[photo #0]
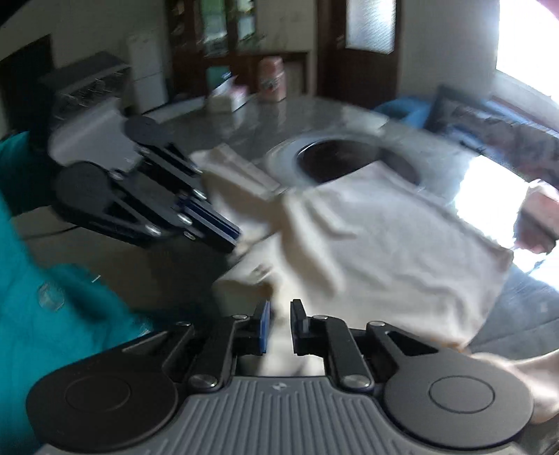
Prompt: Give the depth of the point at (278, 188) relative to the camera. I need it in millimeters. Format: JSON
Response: {"estimate_mm": 375}

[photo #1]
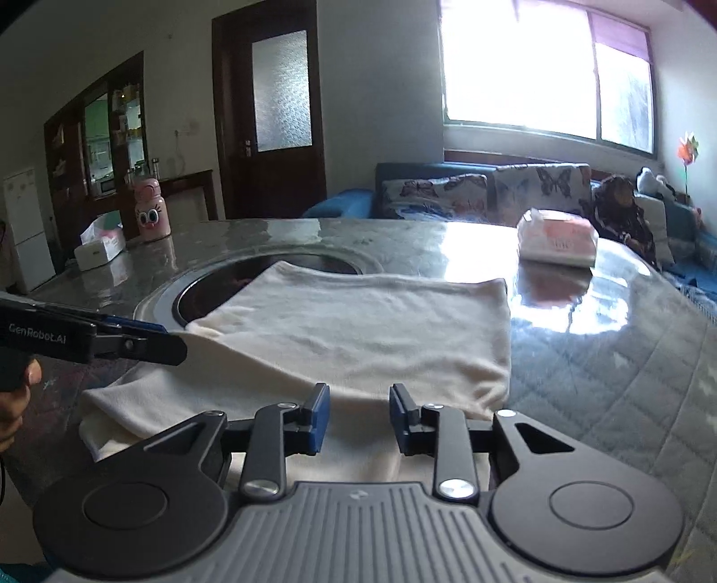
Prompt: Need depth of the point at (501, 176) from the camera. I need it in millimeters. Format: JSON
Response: {"estimate_mm": 1627}

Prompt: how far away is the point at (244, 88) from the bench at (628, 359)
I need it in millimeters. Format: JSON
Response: {"estimate_mm": 2842}

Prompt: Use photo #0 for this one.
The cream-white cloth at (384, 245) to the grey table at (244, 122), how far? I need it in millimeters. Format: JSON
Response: {"estimate_mm": 489}

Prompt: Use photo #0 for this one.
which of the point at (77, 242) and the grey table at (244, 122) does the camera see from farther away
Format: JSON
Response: {"estimate": "grey table at (244, 122)"}

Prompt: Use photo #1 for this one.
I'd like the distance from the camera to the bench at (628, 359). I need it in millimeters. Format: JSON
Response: {"estimate_mm": 216}

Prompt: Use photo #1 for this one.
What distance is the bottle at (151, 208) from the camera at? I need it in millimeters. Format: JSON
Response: {"estimate_mm": 650}

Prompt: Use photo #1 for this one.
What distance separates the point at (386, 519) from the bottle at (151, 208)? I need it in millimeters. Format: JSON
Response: {"estimate_mm": 826}

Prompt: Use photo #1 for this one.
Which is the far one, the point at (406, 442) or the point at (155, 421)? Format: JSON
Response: {"estimate": "point at (155, 421)"}

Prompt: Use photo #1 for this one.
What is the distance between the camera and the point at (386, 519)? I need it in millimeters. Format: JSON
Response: {"estimate_mm": 47}

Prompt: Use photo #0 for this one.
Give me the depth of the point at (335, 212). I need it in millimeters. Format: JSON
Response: {"estimate_mm": 329}

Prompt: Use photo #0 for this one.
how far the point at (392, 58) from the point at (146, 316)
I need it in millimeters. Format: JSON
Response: {"estimate_mm": 2472}

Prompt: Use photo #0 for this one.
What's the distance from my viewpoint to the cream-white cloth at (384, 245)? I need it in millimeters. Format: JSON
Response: {"estimate_mm": 282}

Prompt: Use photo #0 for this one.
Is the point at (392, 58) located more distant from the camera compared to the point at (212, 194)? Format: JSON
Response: {"estimate": true}

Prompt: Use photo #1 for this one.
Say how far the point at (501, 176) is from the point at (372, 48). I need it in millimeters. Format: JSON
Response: {"estimate_mm": 1150}

